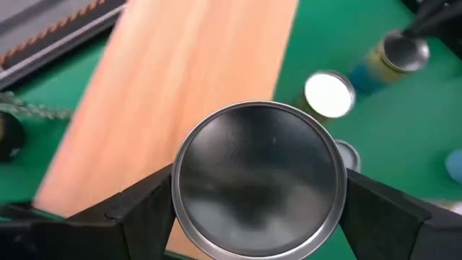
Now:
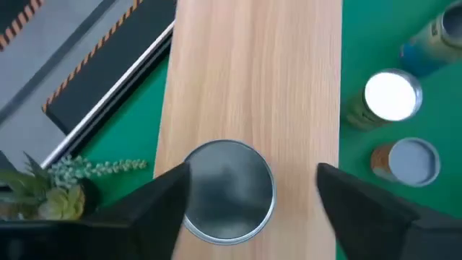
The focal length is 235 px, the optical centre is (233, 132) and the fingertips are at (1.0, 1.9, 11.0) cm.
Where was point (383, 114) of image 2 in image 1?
[321, 110]
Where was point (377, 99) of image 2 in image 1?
[317, 96]
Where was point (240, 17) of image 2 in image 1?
out of view
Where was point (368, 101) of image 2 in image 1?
[307, 96]
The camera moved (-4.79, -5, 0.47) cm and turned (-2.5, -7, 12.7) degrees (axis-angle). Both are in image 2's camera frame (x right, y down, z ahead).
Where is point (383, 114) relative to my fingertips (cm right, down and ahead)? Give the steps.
Match in image 1: (321, 110)
Lens distortion: small
Without the rotation = (321, 110) rotated by (2.5, 7, -12.7) degrees = (347, 75)
Parallax in y = 75 - 114 = -39 px
Pixels from centre = 75 - 132 = -57 px
Depth = (focal length × move down - pixels from centre × move ahead) / parallax = (235 × (-5) - (-57) × 0.47) / (-39) = (-1175 - (-26.79)) / (-39) = -1148.21 / (-39) = 29.4 cm
Right of the camera ≈ 19.0 cm
Down from the camera ≈ -2.3 cm
From the fingertips = (right, down, depth) - fingertips = (19.0, -2.3, 29.4) - (1.0, 1.9, 11.0) = (18.0, -4.2, 18.4) cm
Between the fingers? no
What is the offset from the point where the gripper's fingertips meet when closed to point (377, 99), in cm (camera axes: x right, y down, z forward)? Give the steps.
Match in image 1: (317, 96)
Lens distortion: small
Without the rotation = (317, 96) rotated by (2.5, 7, -12.7) degrees = (340, 61)
Parallax in y = 61 - 99 = -38 px
Pixels from centre = 61 - 132 = -71 px
Depth = (focal length × move down - pixels from centre × move ahead) / parallax = (235 × (-5) - (-71) × 0.47) / (-38) = (-1175 - (-33.37)) / (-38) = -1141.63 / (-38) = 30.0 cm
Right of the camera ≈ 18.7 cm
Down from the camera ≈ -4.3 cm
From the fingertips = (right, down, depth) - fingertips = (18.7, -4.3, 30.0) - (1.0, 1.9, 11.0) = (17.7, -6.2, 19.0) cm
Between the fingers? no
